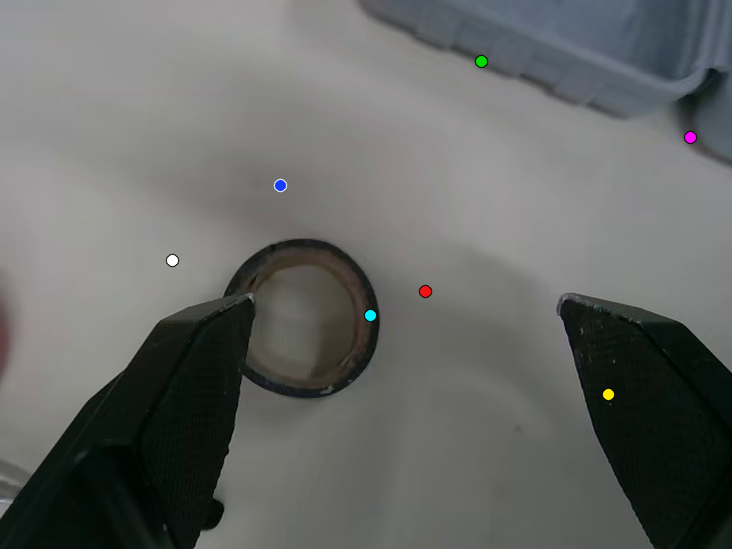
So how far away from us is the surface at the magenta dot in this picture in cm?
Roughly 15.8 cm.
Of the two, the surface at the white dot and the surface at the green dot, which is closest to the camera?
The surface at the white dot.
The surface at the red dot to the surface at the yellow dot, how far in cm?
Roughly 5.7 cm.
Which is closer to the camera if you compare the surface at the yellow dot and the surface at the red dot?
The surface at the yellow dot.
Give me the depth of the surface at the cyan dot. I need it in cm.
Roughly 12.1 cm.
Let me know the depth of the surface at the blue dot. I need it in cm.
Roughly 13.2 cm.
